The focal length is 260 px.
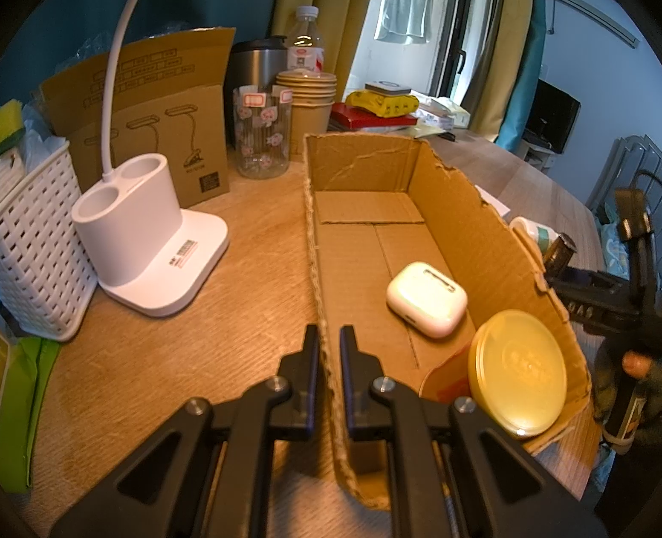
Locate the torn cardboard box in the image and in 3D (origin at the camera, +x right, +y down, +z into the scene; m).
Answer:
[457,215], at (0.104, -0.044, 0.194)

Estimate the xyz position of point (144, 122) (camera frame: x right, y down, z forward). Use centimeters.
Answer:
(-15.3, -12.0, 14.8)

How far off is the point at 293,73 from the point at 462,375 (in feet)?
1.105

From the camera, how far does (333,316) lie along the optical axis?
0.553ft

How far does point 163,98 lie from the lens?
0.146m

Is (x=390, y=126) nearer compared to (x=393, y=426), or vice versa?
(x=393, y=426)

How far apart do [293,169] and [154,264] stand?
200 millimetres

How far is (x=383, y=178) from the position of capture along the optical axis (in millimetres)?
260

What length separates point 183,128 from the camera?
7.05 inches

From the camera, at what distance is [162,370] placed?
125 mm

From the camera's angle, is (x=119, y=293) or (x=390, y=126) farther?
(x=390, y=126)

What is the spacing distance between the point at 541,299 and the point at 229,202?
269mm

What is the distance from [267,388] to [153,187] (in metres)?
0.161

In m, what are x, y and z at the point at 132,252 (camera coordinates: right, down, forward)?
(-0.138, -0.011, 0.143)

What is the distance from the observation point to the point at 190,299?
0.159 m

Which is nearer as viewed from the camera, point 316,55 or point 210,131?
point 210,131

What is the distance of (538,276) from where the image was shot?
0.113 m

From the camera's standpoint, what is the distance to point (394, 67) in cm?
161.1
